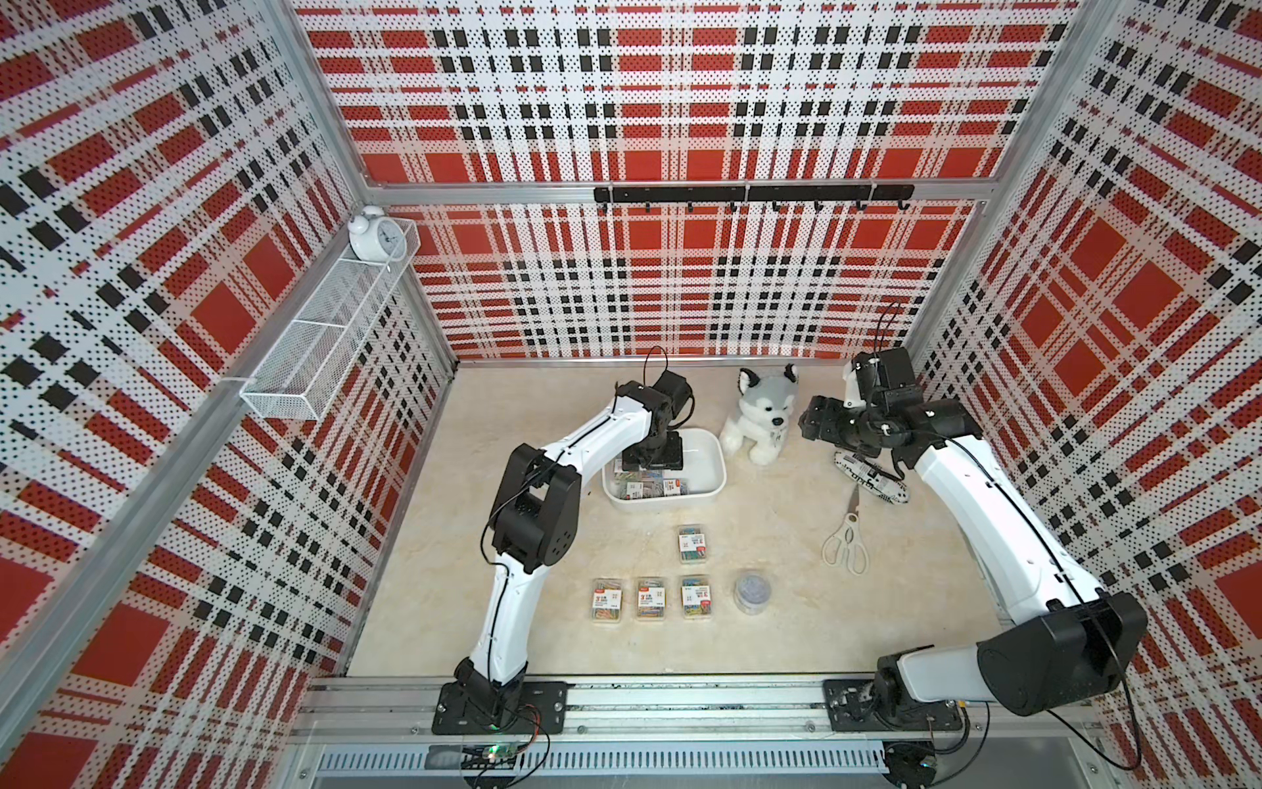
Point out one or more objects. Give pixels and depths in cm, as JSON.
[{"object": "square paper clip box", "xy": [696, 593], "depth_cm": 84.4}, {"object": "paper clip box", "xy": [608, 592], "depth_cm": 84.3}, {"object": "round clear paper clip jar", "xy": [751, 592], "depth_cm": 84.2}, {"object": "paper clip box", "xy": [651, 592], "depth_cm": 84.7}, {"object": "white wire mesh shelf", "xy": [299, 377], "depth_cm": 69.6}, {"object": "green circuit board", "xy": [503, 756], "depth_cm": 70.6}]
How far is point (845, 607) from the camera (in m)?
0.855
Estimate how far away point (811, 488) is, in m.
1.007
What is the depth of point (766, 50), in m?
0.759
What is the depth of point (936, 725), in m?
0.730
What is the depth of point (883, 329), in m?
1.214
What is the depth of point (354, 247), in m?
0.821
